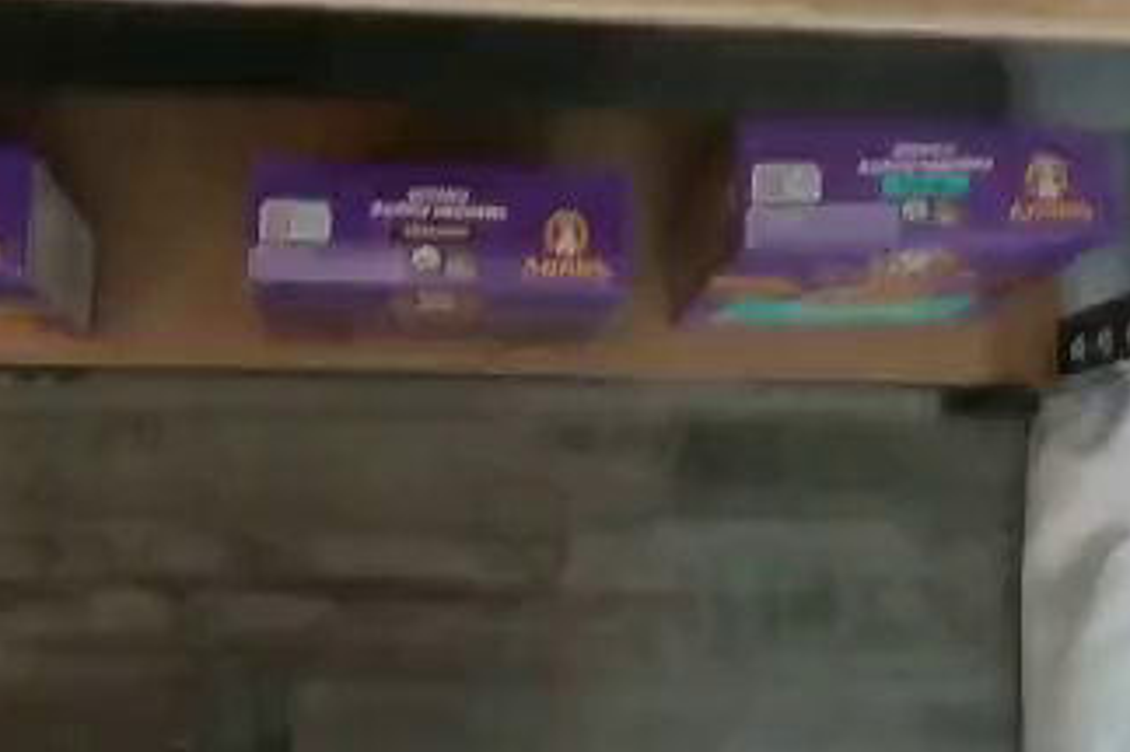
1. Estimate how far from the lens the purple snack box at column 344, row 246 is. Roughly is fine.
Depth: 74cm.
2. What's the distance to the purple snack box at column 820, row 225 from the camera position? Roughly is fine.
Close to 76cm.
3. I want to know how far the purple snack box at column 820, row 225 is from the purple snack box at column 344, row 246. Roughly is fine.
Somewhere around 17cm.
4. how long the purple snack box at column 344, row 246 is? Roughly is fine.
About 13cm.
